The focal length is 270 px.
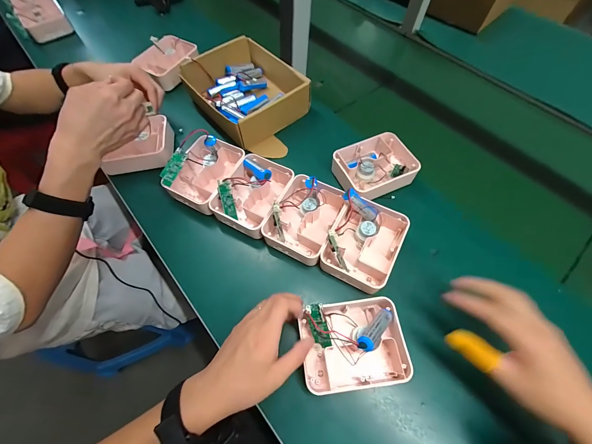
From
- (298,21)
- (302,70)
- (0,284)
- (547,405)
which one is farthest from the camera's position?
(302,70)

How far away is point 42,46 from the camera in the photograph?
27.32 inches

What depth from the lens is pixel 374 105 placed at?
0.63m

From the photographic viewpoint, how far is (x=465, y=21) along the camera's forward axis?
737 millimetres

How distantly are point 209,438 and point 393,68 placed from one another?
3.240 feet

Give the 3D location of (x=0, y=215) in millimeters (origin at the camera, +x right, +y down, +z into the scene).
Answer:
(-516, -11, 467)

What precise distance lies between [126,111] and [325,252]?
355 mm

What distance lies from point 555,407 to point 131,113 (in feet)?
1.94

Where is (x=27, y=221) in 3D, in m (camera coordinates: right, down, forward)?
(-0.334, -0.001, 0.331)

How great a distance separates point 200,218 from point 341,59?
538mm

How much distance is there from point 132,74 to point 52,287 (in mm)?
388

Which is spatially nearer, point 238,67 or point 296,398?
point 296,398

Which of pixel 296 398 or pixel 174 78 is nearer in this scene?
pixel 296 398

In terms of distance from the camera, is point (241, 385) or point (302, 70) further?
point (302, 70)

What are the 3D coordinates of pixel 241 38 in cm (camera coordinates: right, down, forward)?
(-11.8, -39.5, 57.4)

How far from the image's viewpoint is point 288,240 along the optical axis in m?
0.43

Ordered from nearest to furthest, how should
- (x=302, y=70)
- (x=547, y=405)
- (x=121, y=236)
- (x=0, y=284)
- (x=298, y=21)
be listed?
(x=547, y=405) < (x=0, y=284) < (x=298, y=21) < (x=302, y=70) < (x=121, y=236)

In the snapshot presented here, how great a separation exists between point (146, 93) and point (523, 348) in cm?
67.4

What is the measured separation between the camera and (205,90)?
0.58 m

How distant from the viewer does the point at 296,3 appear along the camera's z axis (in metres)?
0.45

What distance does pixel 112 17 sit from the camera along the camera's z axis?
82.7cm

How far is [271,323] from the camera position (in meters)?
0.30

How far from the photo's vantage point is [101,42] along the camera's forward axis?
2.744ft
